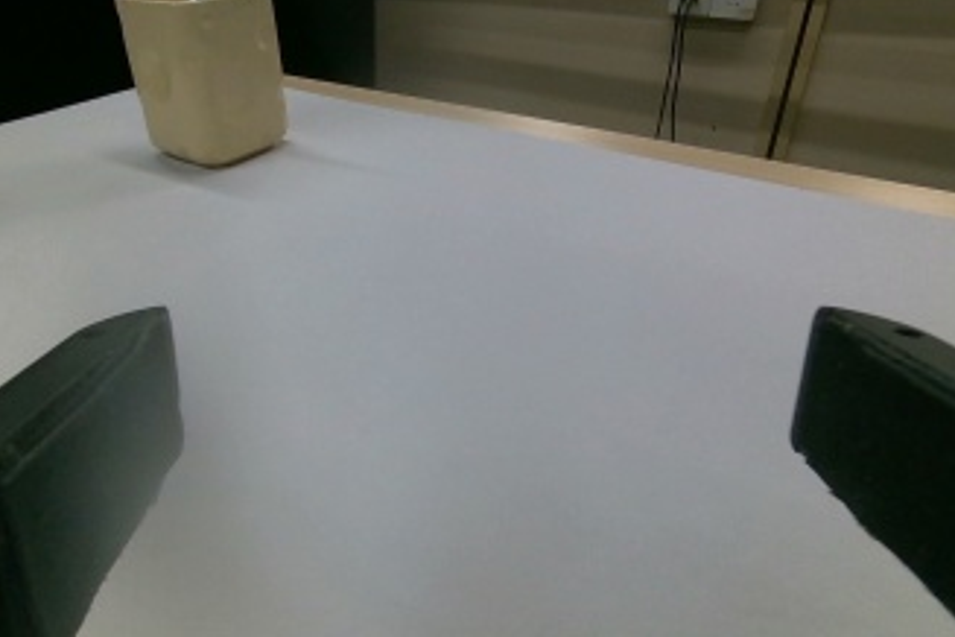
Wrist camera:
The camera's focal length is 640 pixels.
Q1. For a two-finger grasp, how wide is the cream square cup at column 200, row 45 in m? Round it. Leave out the unit.
A1. 0.10

